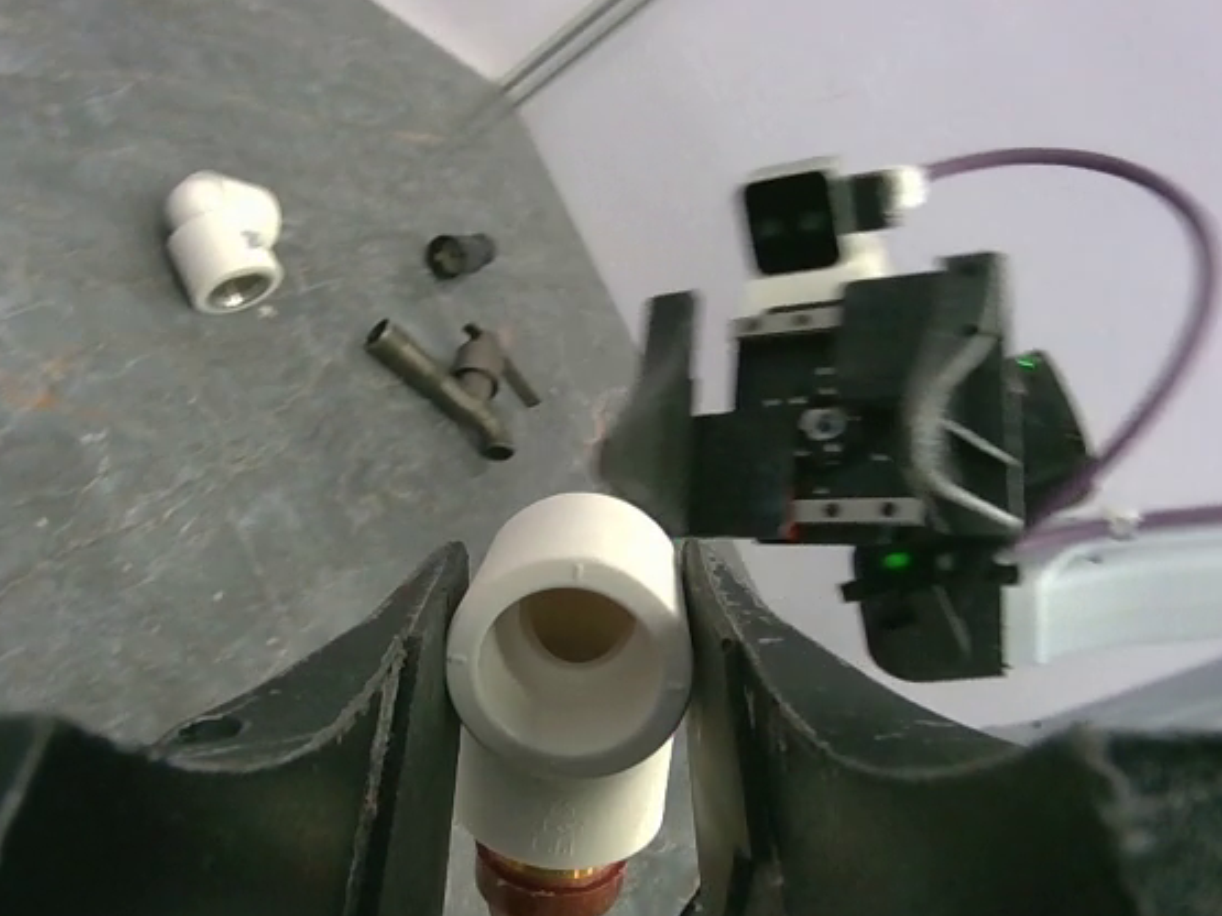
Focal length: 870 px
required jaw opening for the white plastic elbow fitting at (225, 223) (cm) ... 4
